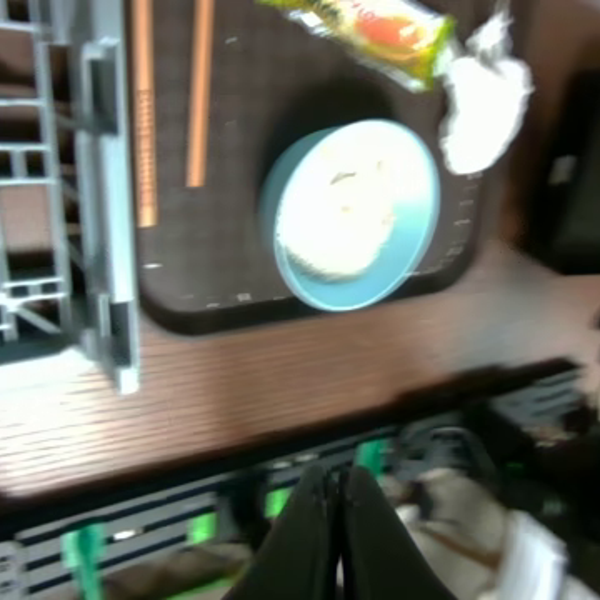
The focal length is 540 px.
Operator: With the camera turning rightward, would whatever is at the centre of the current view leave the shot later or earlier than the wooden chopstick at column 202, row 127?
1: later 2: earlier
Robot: 1
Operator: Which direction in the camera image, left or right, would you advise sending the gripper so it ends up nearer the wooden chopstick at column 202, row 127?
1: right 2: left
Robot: 2
